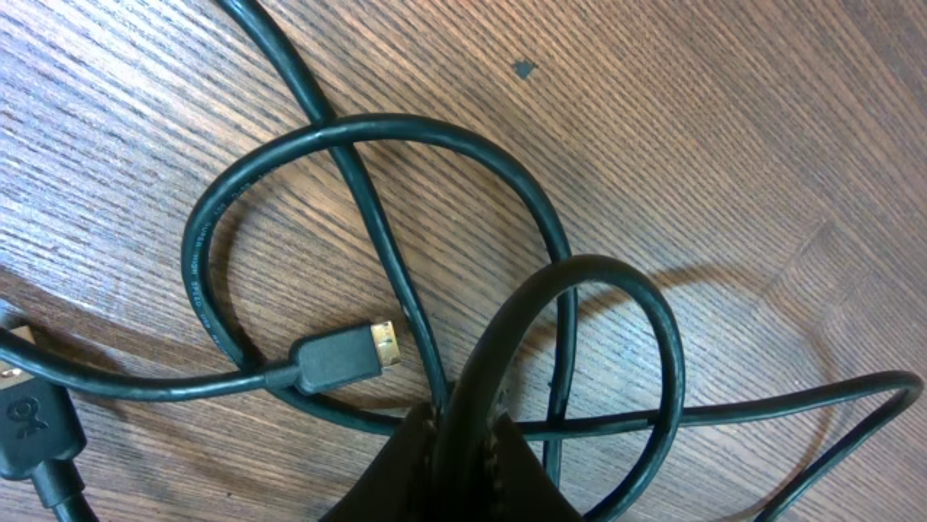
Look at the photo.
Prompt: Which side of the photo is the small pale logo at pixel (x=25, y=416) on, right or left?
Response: left

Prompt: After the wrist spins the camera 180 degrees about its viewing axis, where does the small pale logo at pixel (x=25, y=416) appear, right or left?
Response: right

